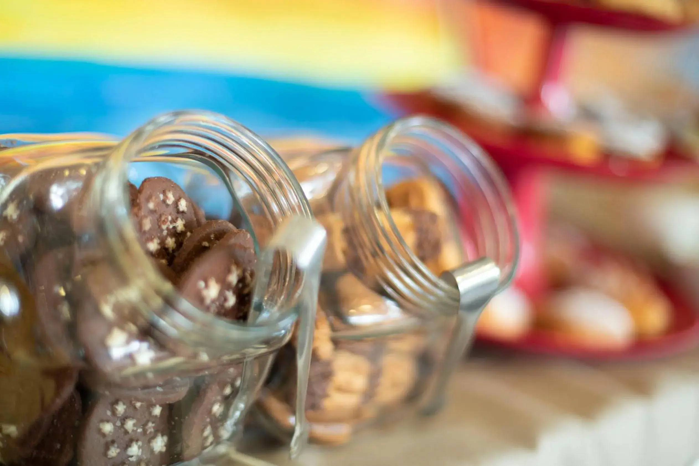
Distance from the chocolate cookie seen at 112,326 to the cookie with white sprinkles seen at 163,217 (cm)? -> The cookie with white sprinkles seen at 163,217 and the chocolate cookie seen at 112,326 sit about 6.3 cm from each other.
Determine whether the glass jar seen at 395,273 is narrower than 20 cm. -> Yes.
Estimate the actual length of the chocolate cookie seen at 112,326. Measure in cm. -> The overall length of the chocolate cookie seen at 112,326 works out to 5.5 cm.
What's the spatial distance between the golden brown biscuit seen at 588,319 and the glass jar seen at 395,273 (cm)? -> A string stretched from the golden brown biscuit seen at 588,319 to the glass jar seen at 395,273 would measure 25.3 cm.
Which is nearer to the camera, would you say: the chocolate cookie seen at 112,326 or the glass jar seen at 395,273? -> Of the glass jar seen at 395,273 and the chocolate cookie seen at 112,326, the one nearer the lens is the chocolate cookie.
Which of the cookie with white sprinkles seen at 163,217 and the golden brown biscuit seen at 588,319 is at the greater distance from the camera? -> When the cookie with white sprinkles seen at 163,217 and the golden brown biscuit seen at 588,319 are compared by camera distance, the farther is the golden brown biscuit.
